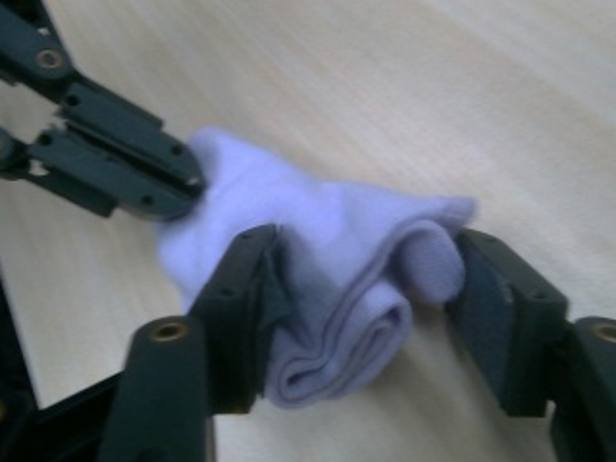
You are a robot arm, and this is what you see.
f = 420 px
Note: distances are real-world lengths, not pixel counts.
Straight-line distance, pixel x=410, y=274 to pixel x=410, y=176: 4.8 cm.
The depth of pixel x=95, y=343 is 14.6 cm.
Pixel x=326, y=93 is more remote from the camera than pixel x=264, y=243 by 6.5 cm.
